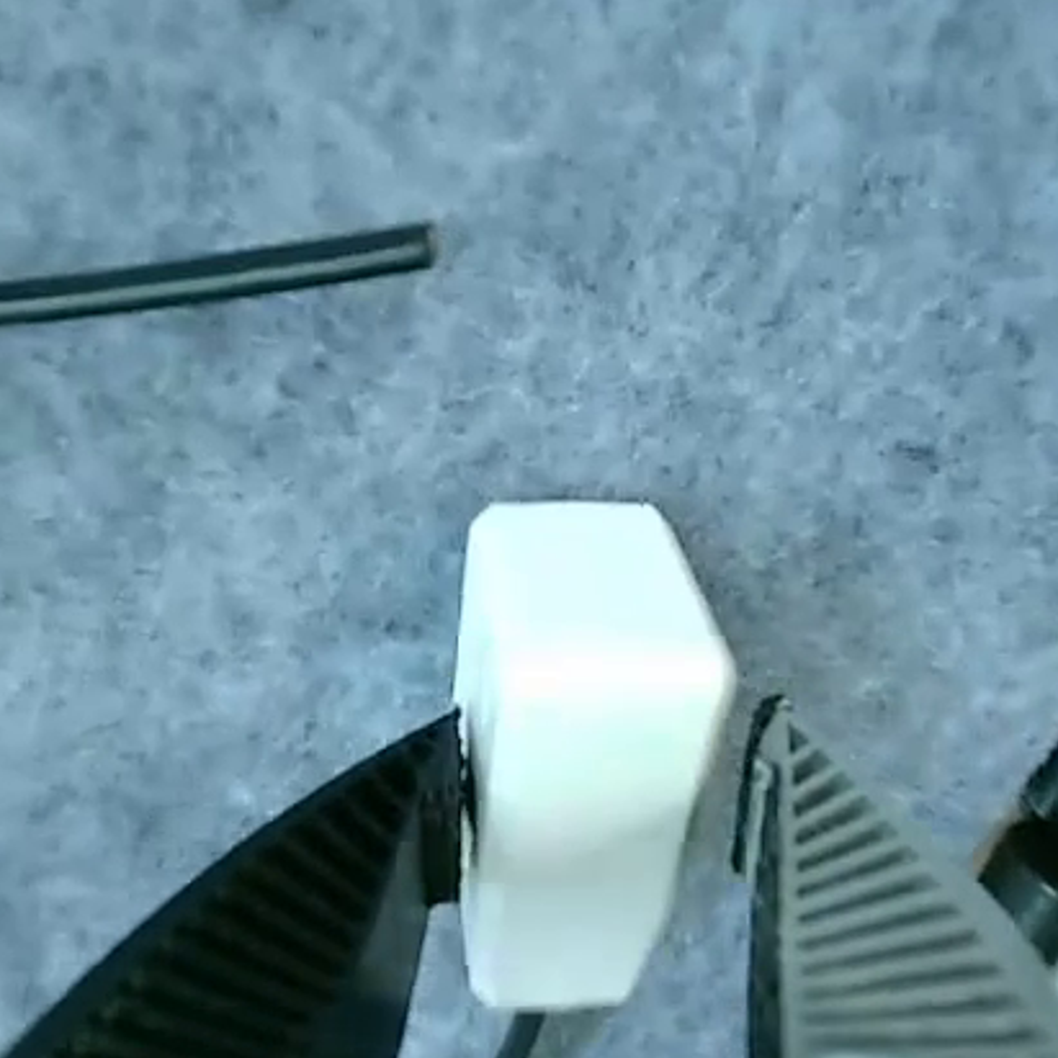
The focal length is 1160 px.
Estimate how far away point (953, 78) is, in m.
0.107
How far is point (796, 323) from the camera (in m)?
0.116
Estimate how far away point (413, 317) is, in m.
0.111
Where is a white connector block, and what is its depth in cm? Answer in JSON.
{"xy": [588, 722], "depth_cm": 10.3}
